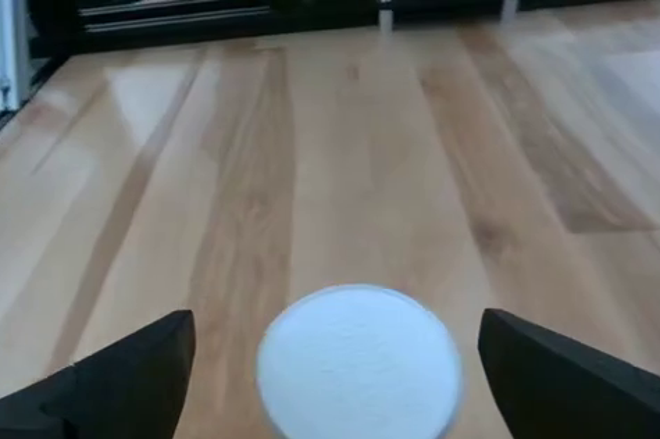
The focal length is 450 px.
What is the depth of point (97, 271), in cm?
22.6
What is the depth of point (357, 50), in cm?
38.4
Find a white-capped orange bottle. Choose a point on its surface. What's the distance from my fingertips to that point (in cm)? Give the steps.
Where the fingertips would meet: at (341, 328), depth ≈ 10.9 cm
White-capped orange bottle: at (357, 354), depth ≈ 10.0 cm
Forward = object depth − fingertip depth = 10.0 − 10.9 = -0.9 cm
Right of the fingertips ≈ 0.3 cm
Down from the fingertips ≈ 0.4 cm
Distance = √(forward² + right² + down²) = √((-0.9)² + 0.3² + 0.4²) = 1.0 cm
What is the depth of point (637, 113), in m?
0.27
